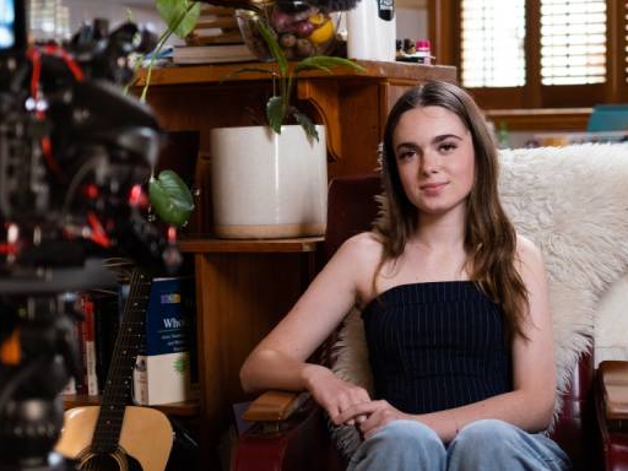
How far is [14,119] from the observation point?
3.53ft

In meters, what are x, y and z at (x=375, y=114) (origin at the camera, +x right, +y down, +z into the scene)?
(0.12, -0.24, 2.67)

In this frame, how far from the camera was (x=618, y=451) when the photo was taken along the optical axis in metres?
1.94

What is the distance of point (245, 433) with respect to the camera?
2.07 metres

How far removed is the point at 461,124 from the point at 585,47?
325cm

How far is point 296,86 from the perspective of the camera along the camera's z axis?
2.67 metres

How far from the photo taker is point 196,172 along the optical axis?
9.31 ft

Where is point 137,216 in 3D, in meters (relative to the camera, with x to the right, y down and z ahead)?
(-0.16, -0.02, 1.18)

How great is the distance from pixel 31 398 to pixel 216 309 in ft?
5.05

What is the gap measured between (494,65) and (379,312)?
348 cm

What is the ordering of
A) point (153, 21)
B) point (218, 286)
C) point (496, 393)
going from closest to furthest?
point (496, 393) < point (218, 286) < point (153, 21)

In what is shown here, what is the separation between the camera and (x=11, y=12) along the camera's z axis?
3.62 feet

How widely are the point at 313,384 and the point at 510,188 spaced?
0.56m

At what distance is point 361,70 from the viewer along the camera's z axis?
2557mm

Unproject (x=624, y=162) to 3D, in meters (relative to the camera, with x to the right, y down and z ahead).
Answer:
(0.57, -0.13, 2.43)

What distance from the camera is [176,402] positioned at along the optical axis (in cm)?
266

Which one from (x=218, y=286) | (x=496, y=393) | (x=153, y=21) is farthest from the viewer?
(x=153, y=21)

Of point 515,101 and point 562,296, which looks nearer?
point 562,296

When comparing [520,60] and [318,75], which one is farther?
[520,60]

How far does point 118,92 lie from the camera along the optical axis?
113 centimetres

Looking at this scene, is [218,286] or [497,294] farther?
[218,286]

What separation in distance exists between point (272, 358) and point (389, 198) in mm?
346

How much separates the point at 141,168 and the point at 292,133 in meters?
1.42
